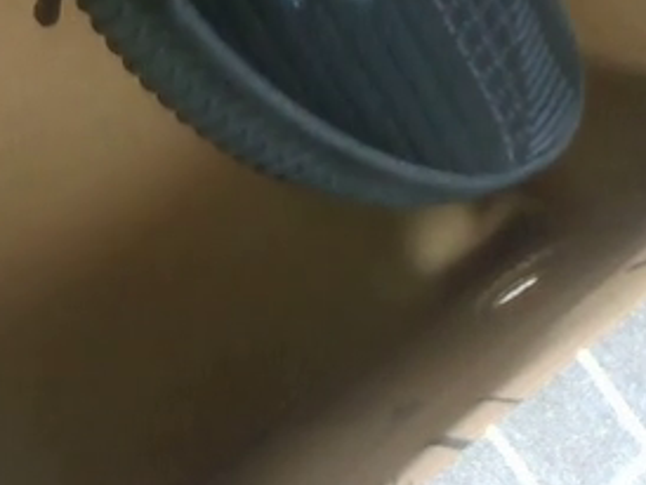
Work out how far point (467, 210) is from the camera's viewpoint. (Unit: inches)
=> 16.8 in
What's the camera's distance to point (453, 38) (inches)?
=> 9.9 in
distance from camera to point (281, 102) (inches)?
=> 9.6 in
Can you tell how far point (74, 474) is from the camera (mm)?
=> 369 mm
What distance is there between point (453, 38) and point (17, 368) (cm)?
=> 17.0 cm
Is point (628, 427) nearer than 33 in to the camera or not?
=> yes
